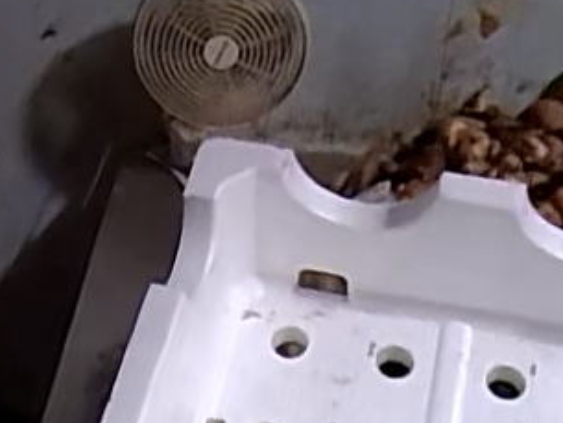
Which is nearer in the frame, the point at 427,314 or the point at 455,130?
the point at 427,314

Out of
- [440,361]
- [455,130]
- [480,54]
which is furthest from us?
[480,54]

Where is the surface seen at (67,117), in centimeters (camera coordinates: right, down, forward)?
(-28.5, -12.6, 142.1)

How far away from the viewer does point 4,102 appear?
145.7 cm

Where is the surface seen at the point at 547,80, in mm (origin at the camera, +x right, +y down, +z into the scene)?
(346, -171, 1426)

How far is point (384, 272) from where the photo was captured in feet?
2.766

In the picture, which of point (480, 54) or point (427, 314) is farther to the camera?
point (480, 54)

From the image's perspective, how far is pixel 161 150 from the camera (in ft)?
4.511

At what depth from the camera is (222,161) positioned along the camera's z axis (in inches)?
30.46

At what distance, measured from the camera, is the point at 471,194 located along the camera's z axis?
2.511ft

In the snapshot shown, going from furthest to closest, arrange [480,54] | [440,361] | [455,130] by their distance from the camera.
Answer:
[480,54]
[455,130]
[440,361]

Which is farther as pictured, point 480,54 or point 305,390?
point 480,54

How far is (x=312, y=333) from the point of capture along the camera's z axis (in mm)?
847

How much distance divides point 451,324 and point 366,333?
6.6cm

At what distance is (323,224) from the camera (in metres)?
0.828

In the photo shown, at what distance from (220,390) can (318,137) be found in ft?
2.559

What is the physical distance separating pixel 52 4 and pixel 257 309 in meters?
0.716

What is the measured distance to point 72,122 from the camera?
1414 millimetres

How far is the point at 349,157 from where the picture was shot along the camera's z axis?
1.428 metres

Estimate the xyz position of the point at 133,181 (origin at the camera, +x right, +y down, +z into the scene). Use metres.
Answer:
(-0.189, -0.038, 1.367)

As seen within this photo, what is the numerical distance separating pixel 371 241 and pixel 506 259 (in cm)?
10.1

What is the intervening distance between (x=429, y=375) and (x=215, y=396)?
16.1 cm

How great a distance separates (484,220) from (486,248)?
0.028 m
